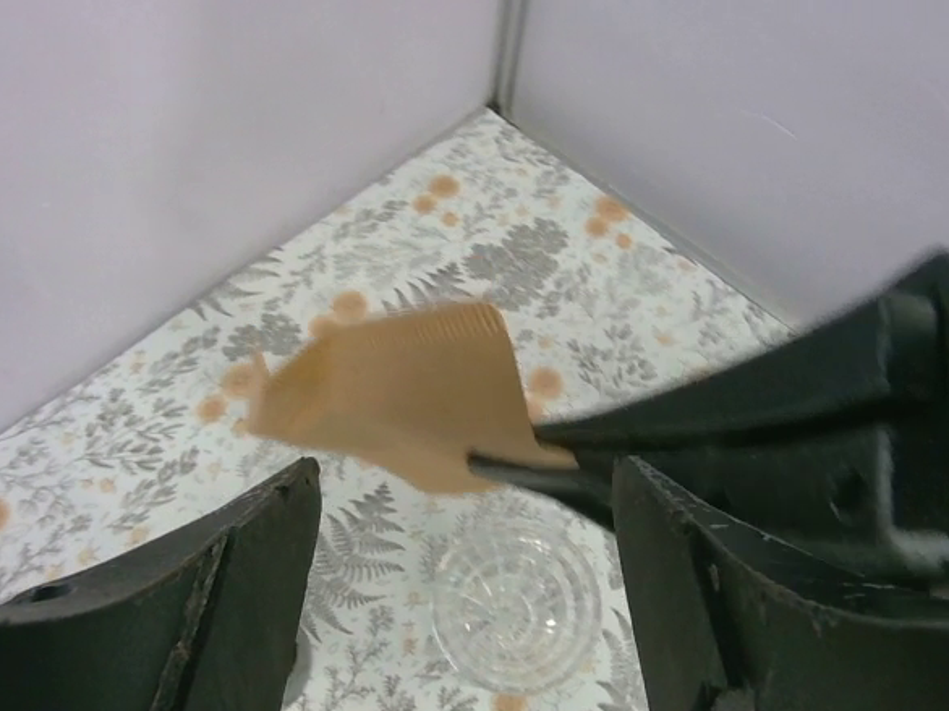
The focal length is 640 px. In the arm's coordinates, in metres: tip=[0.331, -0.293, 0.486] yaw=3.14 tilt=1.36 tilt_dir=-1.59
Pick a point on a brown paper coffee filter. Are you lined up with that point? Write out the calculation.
Brown paper coffee filter: pixel (407, 392)
Spot straight below the gripper: (436, 666)
Offset right in the image ≈ -0.014 m
Offset up in the image ≈ 0.018 m
Image right, in the arm's axes = (cos(yaw), sin(yaw)) = (cos(3.14), sin(3.14)) = (-1.000, 0.002)
Image up, in the arm's axes = (-sin(yaw), cos(yaw)) = (-0.002, -1.000)
Move = offset right * image right + offset up * image up = -0.014 * (-1.000, 0.002) + 0.018 * (-0.002, -1.000) = (0.014, -0.018) m
Target = tip + move = (0.331, -0.293) + (0.014, -0.018) = (0.345, -0.311) m
Distance to move = sqrt(0.014^2 + (-0.018)^2) = 0.023 m
Lined up (within 0.02 m)? 0.023 >= 0.02, so no
